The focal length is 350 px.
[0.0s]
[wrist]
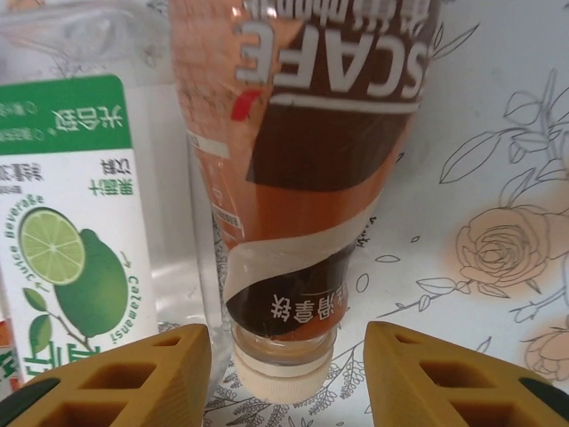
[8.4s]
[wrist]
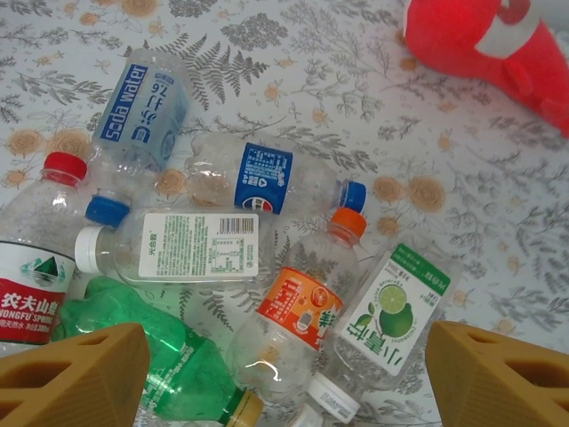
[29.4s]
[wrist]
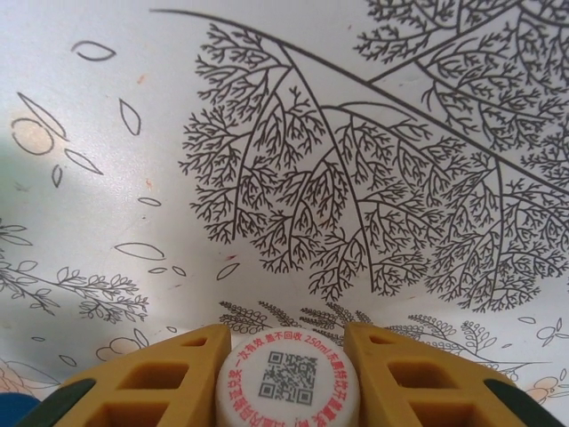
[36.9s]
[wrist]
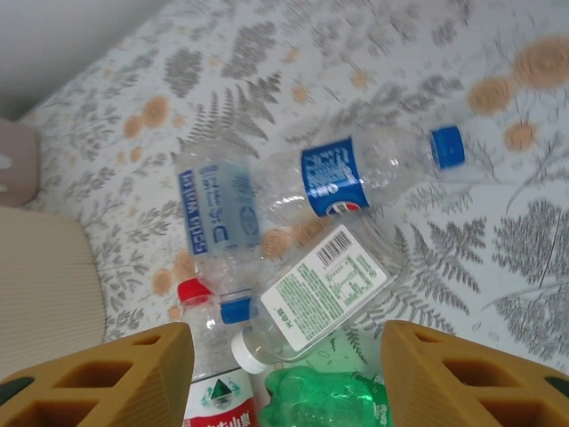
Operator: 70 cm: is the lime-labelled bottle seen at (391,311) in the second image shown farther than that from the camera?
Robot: Nope.
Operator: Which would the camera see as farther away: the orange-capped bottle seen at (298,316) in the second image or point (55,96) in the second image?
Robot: Point (55,96) in the second image, it's more distant.
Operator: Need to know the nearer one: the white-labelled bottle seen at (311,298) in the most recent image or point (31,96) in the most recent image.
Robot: The white-labelled bottle seen at (311,298) in the most recent image is nearer the lens.
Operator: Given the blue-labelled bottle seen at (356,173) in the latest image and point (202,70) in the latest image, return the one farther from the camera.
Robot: Point (202,70) in the latest image is deeper.
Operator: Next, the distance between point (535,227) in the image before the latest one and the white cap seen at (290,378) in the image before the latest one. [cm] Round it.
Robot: Around 7 cm, point to point.
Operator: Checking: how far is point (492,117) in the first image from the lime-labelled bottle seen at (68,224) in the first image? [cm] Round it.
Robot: approx 12 cm
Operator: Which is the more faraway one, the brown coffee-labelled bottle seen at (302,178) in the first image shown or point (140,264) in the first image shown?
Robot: I'd go with point (140,264) in the first image shown.
